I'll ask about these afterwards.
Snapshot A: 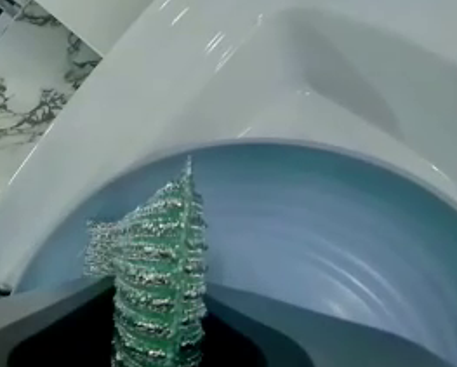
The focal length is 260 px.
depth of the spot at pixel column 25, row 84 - 46.6 cm
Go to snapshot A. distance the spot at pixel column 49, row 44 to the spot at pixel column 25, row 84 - 11.7 cm
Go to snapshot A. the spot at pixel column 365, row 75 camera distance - 13.2 cm
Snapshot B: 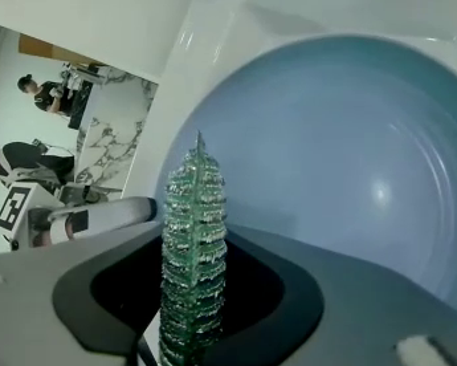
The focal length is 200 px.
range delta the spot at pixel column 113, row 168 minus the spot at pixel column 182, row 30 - 51.1 cm
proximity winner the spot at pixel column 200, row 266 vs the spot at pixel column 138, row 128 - The spot at pixel column 200, row 266
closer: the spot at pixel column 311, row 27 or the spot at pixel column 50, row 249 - The spot at pixel column 50, row 249
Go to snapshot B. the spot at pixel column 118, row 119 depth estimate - 61.3 cm
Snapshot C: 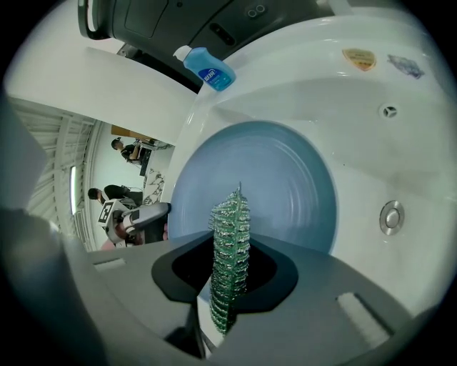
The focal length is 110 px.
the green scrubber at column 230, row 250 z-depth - 7.0 cm
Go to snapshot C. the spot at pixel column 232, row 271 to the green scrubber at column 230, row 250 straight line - 1.8 cm
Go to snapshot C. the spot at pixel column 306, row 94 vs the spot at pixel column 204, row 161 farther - The spot at pixel column 204, row 161
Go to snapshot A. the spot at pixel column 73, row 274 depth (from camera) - 12.6 cm
